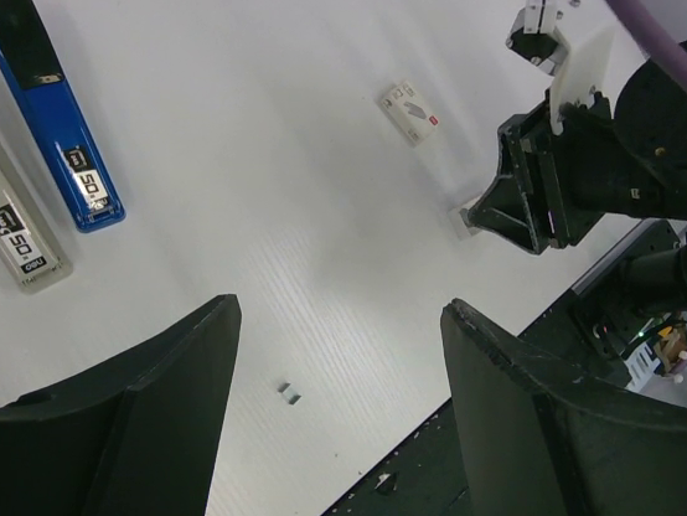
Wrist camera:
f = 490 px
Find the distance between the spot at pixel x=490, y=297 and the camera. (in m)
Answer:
0.451 metres
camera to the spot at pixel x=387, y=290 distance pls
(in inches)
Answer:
16.1 inches
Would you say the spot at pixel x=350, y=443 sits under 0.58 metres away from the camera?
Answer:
Yes
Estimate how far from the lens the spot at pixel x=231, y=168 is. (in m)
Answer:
0.372 metres
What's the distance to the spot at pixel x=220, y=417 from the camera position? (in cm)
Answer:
13.0 centimetres
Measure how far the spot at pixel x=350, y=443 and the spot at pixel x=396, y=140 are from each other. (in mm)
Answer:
261 millimetres
